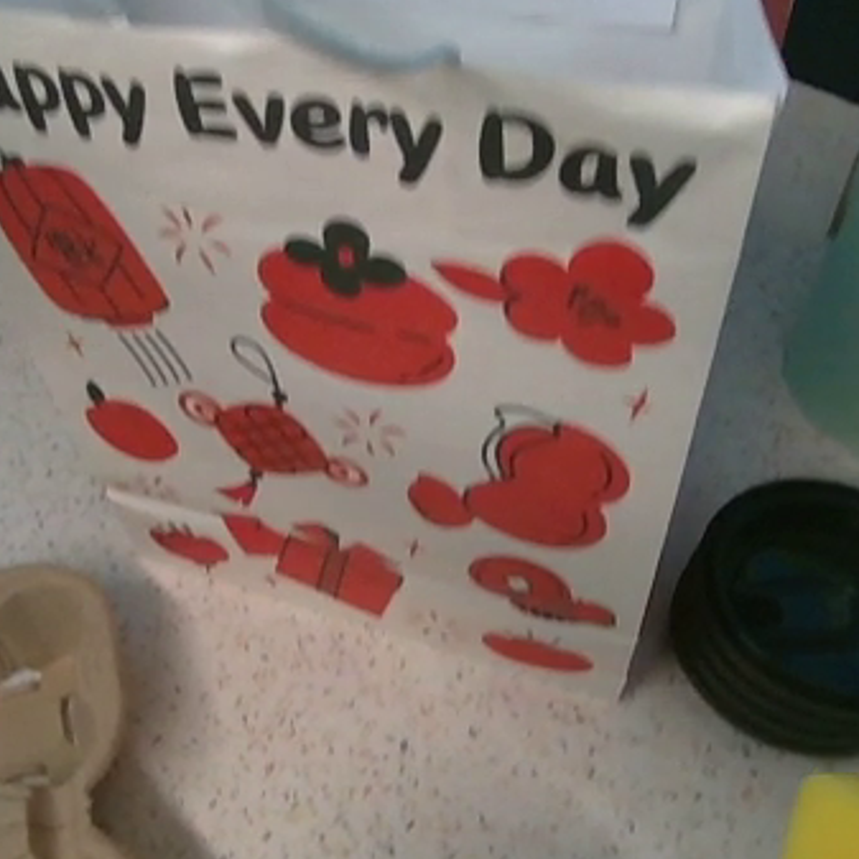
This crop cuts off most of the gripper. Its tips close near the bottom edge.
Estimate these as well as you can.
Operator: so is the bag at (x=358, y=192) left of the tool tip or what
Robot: no
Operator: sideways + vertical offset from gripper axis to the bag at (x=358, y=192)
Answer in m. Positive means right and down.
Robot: [0.013, -0.026]
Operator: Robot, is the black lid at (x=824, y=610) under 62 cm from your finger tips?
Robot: yes
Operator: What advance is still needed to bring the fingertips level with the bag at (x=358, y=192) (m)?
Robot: 0.162
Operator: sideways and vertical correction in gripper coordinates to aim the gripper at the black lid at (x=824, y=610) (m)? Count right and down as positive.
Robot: [0.184, 0.129]
